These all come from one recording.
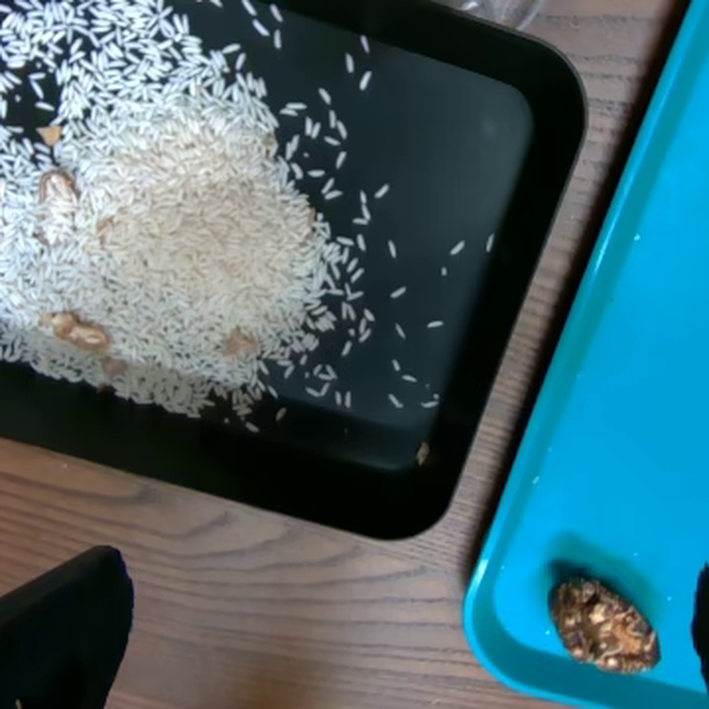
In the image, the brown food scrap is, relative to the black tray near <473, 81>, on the right.
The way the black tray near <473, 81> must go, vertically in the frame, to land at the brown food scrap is down.
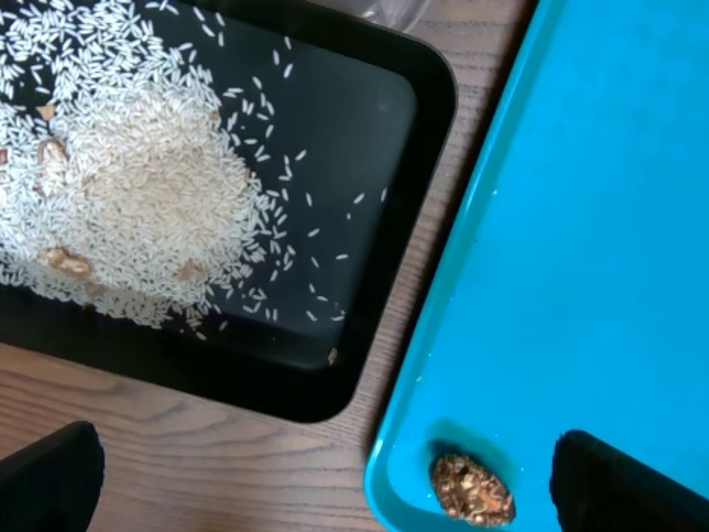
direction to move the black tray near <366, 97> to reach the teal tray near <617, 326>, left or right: right
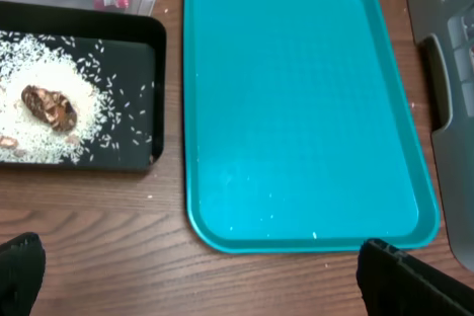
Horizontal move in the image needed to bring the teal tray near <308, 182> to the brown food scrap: left.
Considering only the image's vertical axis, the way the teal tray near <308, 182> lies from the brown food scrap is down.
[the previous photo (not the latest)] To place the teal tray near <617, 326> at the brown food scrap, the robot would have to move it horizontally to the left in the image.
